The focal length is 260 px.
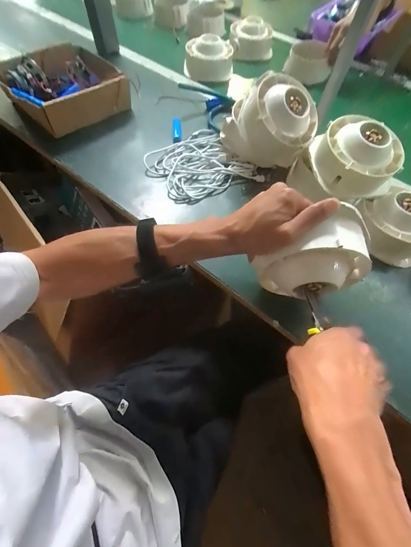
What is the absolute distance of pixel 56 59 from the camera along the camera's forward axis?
0.672 m

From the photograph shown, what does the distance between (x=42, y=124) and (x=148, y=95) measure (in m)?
0.270

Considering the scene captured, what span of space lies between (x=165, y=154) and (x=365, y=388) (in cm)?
52.5

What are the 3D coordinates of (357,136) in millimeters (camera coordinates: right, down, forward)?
(236, -213, 407)

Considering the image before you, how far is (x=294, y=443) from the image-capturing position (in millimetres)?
605

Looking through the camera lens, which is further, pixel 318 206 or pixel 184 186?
pixel 184 186

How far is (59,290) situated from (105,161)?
404 mm

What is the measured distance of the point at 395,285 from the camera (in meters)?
0.426

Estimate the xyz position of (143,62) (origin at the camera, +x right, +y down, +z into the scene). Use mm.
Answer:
(-205, -701, 873)

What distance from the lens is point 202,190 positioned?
514mm

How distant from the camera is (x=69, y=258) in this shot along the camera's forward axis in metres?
0.296

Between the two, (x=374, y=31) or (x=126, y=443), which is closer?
(x=126, y=443)

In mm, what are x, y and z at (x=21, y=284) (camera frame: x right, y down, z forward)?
(-184, 11, 263)

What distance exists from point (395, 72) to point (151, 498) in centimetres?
115.3

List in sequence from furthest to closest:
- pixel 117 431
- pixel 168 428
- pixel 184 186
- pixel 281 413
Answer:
pixel 281 413 > pixel 184 186 > pixel 168 428 > pixel 117 431

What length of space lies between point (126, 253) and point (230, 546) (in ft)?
1.977

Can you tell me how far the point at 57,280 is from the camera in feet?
1.002

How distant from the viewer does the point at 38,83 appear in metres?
0.608

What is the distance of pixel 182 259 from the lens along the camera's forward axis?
1.039 ft

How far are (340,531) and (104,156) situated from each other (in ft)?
2.274

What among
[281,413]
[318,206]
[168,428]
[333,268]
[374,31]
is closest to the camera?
[318,206]

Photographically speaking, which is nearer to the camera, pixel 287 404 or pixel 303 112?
pixel 303 112

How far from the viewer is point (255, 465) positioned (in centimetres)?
60.5
